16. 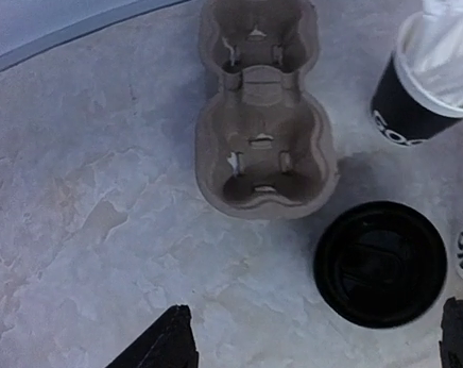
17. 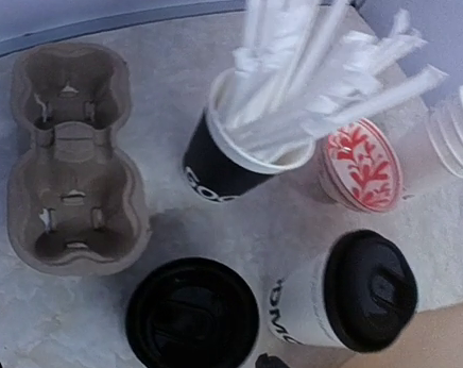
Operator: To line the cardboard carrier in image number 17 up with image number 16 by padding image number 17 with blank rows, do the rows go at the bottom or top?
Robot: bottom
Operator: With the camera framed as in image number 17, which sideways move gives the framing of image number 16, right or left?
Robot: left
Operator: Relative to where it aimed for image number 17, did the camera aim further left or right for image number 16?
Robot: left
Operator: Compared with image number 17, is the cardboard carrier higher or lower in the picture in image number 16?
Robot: higher
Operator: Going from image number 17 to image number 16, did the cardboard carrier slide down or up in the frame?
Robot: up
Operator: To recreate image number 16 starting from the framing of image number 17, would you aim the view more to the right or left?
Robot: left
